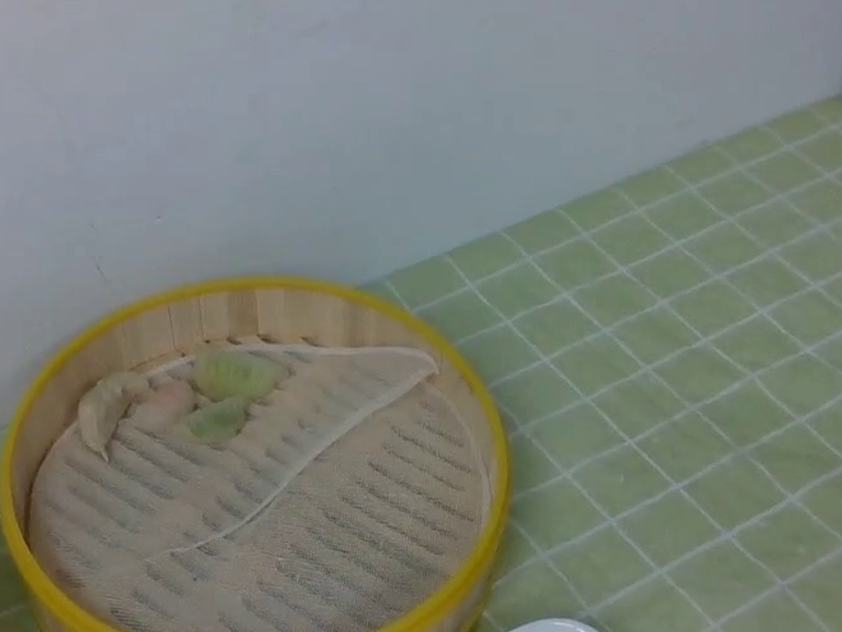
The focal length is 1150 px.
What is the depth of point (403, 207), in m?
0.727
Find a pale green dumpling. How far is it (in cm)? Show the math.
Pixel: (238, 375)
Edge pixels: (194, 373), (284, 377)
Span in the image = √((284 − 194)² + (377 − 373)²) = 90 px
Real span ≈ 5.2 cm
Depth = focal length × real span ÷ span in the image = 1150 × 5.2 ÷ 90 = 66.4 cm
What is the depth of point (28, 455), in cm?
60.4
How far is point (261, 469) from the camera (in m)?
0.627
